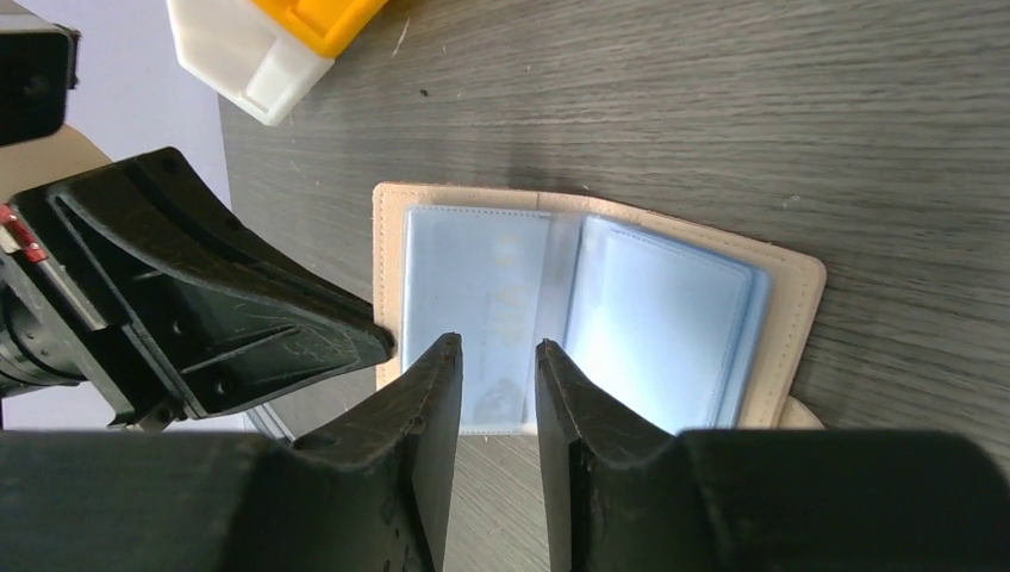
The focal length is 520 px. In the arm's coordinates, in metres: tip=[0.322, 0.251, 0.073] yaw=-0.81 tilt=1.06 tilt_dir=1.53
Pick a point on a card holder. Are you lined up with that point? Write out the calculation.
Card holder: pixel (521, 277)
Going straight down, the gripper lands at: (614, 317)
Offset right in the image: about -0.029 m
Offset up in the image: about 0.012 m
Image right, in the arm's axes = (cos(yaw), sin(yaw)) = (cos(-0.81), sin(-0.81)) = (0.689, -0.724)
Image up, in the arm's axes = (-sin(yaw), cos(yaw)) = (0.724, 0.689)
Move = offset right * image right + offset up * image up = -0.029 * (0.689, -0.724) + 0.012 * (0.724, 0.689) = (-0.011, 0.029) m
Target = tip + move = (0.322, 0.251) + (-0.011, 0.029) = (0.311, 0.280) m
Length of the move = sqrt((-0.011)^2 + 0.029^2) = 0.031 m
Lined up (within 0.02 m)? 0.031 >= 0.02, so no
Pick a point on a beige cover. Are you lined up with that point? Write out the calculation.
Beige cover: pixel (793, 268)
Going straight down, the gripper lands at: (614, 317)
Offset right in the image: about 0.055 m
Offset up in the image: about 0.023 m
Image right, in the arm's axes = (cos(yaw), sin(yaw)) = (cos(-0.81), sin(-0.81)) = (0.689, -0.724)
Image up, in the arm's axes = (-sin(yaw), cos(yaw)) = (0.724, 0.689)
Move = offset right * image right + offset up * image up = 0.055 * (0.689, -0.724) + 0.023 * (0.724, 0.689) = (0.055, -0.024) m
Target = tip + move = (0.322, 0.251) + (0.055, -0.024) = (0.377, 0.227) m
Length of the move = sqrt(0.055^2 + (-0.024)^2) = 0.060 m
Lined up (within 0.02 m)? 0.060 >= 0.02, so no
